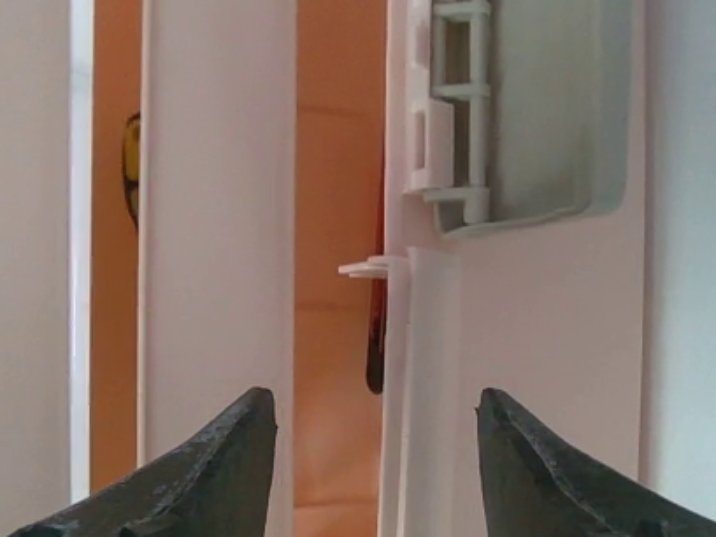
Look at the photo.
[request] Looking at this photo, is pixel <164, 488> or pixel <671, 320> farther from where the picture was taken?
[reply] pixel <671, 320>
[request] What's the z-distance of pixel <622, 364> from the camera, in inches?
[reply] roughly 9.0 in
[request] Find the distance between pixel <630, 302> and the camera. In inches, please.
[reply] roughly 9.1 in
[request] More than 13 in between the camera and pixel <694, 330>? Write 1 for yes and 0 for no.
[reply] 0
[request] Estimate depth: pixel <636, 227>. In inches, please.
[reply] roughly 9.1 in
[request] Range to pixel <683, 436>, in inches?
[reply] roughly 8.4 in
